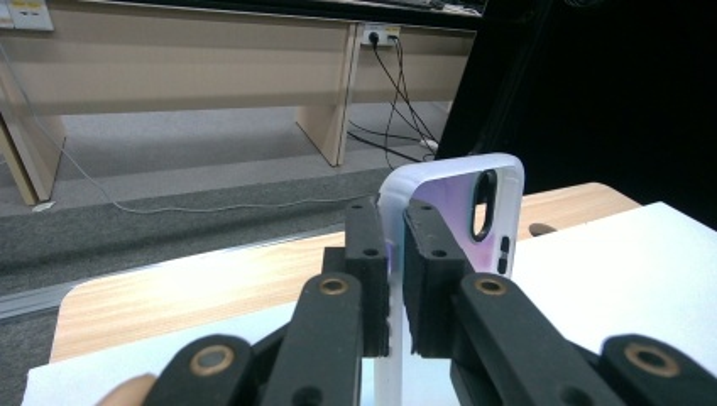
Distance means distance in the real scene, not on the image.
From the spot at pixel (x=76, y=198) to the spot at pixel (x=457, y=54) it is 1.72 m.
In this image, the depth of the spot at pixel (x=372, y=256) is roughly 0.08 m.
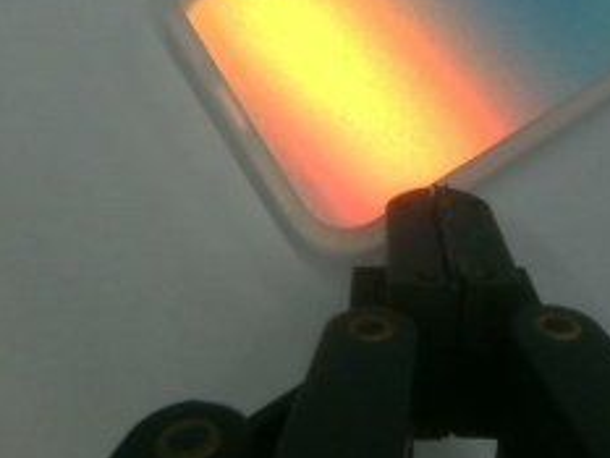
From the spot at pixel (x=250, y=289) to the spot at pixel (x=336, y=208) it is 0.02 m.
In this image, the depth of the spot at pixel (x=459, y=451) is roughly 0.09 m.
